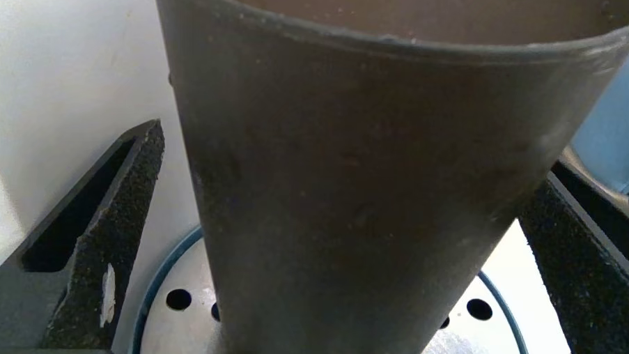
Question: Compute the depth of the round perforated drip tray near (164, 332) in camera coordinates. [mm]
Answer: Along the camera's viewing axis, the round perforated drip tray near (164, 332) is 139 millimeters out.

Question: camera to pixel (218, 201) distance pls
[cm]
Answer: Pixel (218, 201) lies at roughly 8 centimeters from the camera.

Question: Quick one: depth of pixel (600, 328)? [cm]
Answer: From the viewpoint of this photo, pixel (600, 328) is 11 centimeters away.

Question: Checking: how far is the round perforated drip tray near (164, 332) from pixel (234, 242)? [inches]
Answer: The vector from the round perforated drip tray near (164, 332) to pixel (234, 242) has a length of 3 inches.

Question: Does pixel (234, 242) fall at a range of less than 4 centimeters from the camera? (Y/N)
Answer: N.

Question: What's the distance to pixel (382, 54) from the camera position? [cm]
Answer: From the lens, pixel (382, 54) is about 5 centimeters away.

